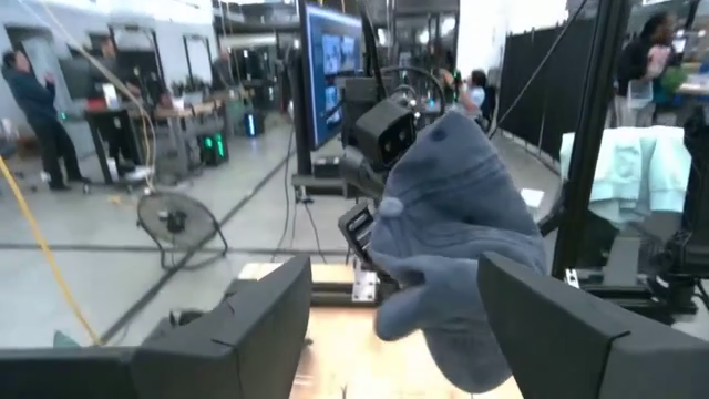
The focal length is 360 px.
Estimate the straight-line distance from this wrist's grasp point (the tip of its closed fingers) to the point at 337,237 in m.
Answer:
2.99

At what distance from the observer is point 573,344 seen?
0.215 ft

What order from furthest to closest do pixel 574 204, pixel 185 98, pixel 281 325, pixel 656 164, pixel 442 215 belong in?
pixel 185 98 → pixel 656 164 → pixel 574 204 → pixel 442 215 → pixel 281 325

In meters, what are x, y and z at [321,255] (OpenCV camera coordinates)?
(-0.277, 0.406, 2.812)

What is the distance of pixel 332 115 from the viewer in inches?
51.03

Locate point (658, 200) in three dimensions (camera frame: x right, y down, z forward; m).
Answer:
(0.896, -0.010, 1.056)

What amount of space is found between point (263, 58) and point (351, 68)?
4410 mm

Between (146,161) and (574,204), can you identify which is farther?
(146,161)

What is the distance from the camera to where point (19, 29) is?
12.543 ft

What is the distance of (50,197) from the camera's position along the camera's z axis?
4098 mm

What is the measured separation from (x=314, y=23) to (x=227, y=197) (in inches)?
128.23

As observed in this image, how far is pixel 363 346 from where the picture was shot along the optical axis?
0.69 metres

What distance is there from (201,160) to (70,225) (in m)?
1.94

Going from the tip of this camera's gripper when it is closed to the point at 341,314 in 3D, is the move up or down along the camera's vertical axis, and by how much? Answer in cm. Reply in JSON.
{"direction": "down", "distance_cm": 22.2}

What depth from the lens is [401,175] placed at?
20.4cm

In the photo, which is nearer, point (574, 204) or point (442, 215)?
point (442, 215)

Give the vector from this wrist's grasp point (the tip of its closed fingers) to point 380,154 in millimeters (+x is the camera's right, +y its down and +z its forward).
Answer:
(12, -66, 237)

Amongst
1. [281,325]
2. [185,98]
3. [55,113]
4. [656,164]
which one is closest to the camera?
[281,325]

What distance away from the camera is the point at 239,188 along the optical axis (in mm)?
4263

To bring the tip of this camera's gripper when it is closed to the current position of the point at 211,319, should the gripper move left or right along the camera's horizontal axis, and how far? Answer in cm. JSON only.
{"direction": "left", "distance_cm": 3.8}

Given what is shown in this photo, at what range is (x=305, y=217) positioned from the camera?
136.29 inches

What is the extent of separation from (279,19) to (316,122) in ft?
15.69

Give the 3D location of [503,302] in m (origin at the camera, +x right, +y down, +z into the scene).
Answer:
(0.037, 0.025, 0.091)

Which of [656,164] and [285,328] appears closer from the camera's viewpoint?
[285,328]

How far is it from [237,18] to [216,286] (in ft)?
13.88

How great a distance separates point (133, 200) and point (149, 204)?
5.569 feet

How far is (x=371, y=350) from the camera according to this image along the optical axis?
0.68 meters
